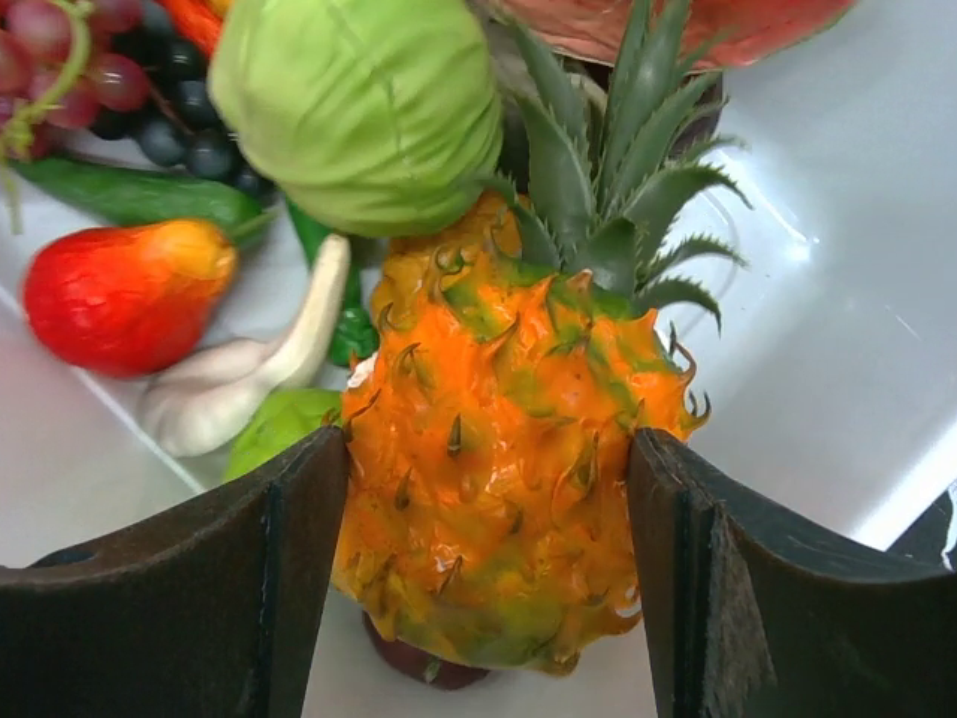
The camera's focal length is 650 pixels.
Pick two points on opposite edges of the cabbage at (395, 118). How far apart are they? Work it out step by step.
True size ≈ 9.0 cm
Endpoints: (222, 118), (501, 118)
Size in pixels = 501 - 222 = 279 px
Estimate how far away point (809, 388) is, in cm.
20.9
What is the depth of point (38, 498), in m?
0.18
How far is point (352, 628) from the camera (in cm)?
23.6
